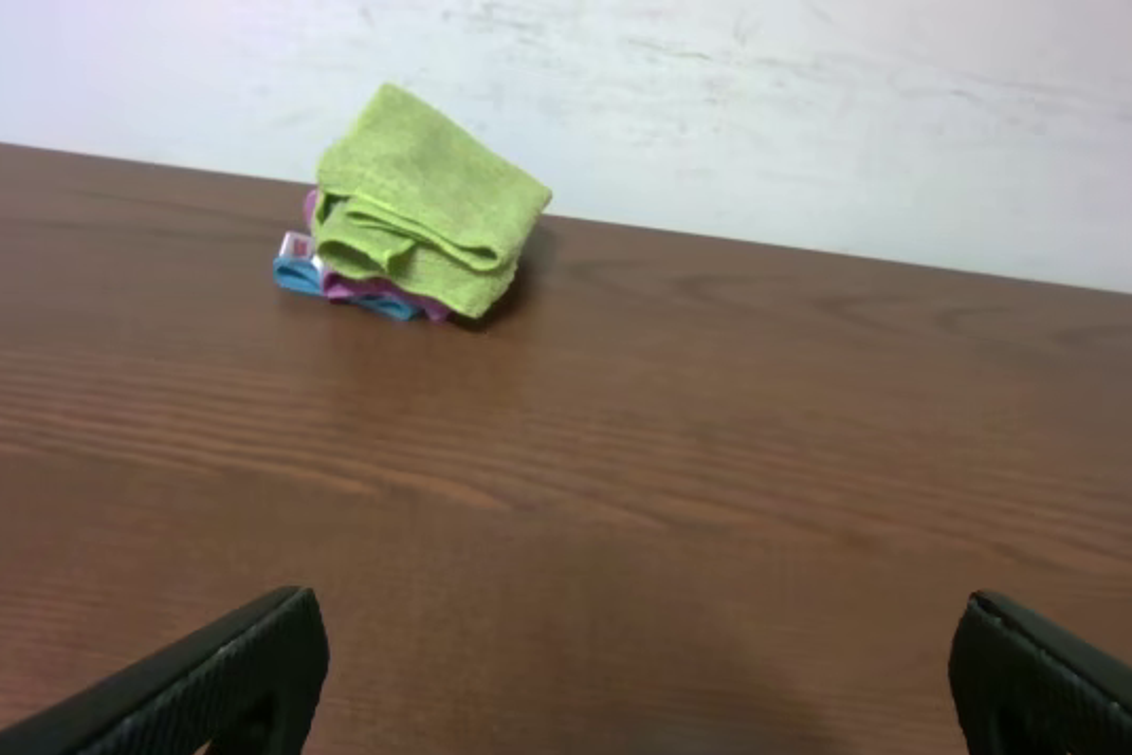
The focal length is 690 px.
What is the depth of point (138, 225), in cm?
49.9
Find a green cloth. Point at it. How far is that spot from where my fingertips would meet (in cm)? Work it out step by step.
Where the fingertips would meet: at (626, 624), depth ~ 9.5 cm
Green cloth: at (428, 210), depth ~ 40.5 cm
Forward = object depth - fingertip depth = 40.5 - 9.5 = 31.0 cm
Right of the fingertips ~ -12.0 cm
Down from the fingertips ~ -13.5 cm
Distance = sqrt(forward**2 + right**2 + down**2) = sqrt(31.0**2 + (-12.0)**2 + (-13.5)**2) = 35.9 cm
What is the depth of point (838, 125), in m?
0.579
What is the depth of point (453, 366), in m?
0.407
